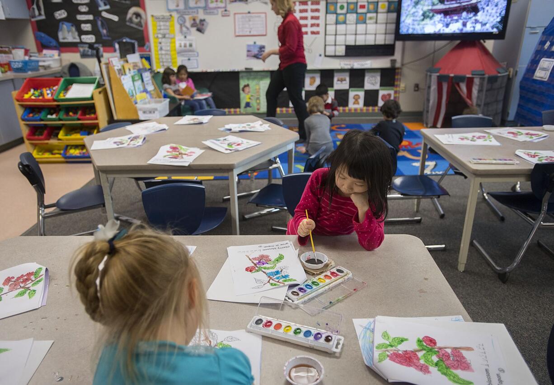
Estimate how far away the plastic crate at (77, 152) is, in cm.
430.5
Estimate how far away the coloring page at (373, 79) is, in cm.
562.5
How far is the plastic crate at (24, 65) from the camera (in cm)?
501.6
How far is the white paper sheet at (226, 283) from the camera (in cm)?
113.5
